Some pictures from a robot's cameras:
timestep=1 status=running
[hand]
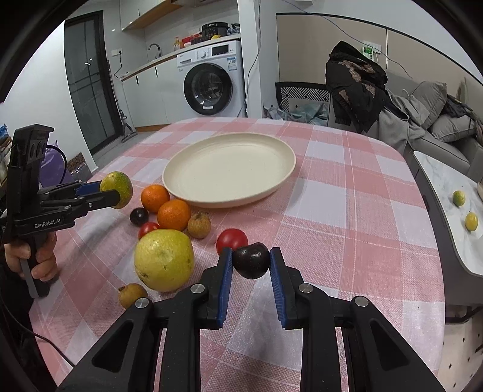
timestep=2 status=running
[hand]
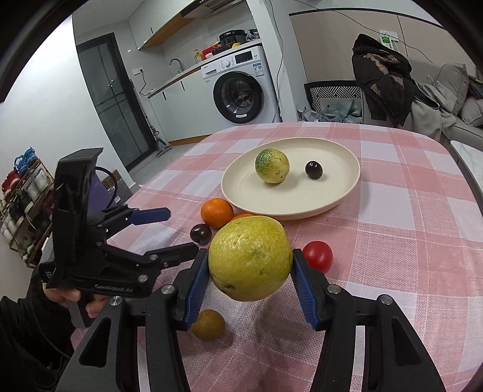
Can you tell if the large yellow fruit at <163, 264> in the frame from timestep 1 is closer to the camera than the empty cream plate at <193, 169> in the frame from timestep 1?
yep
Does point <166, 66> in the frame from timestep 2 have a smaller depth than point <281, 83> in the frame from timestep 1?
nope
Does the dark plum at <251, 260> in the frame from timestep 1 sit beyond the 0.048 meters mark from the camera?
yep
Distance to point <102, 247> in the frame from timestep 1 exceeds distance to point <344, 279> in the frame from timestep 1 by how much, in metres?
about 0.053 meters
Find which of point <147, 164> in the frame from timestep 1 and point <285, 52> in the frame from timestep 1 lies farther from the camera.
point <285, 52> in the frame from timestep 1
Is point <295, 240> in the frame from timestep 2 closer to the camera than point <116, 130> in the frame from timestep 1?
yep
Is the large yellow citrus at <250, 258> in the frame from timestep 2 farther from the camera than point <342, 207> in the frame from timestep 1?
nope
